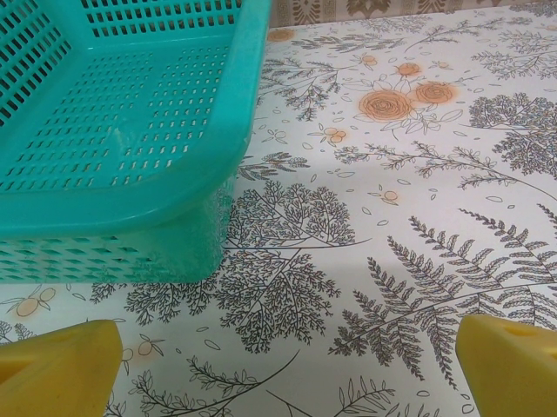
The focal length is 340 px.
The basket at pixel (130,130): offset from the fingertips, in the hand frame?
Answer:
Left 4.9 inches, up 0.4 inches, forward 8.0 inches.
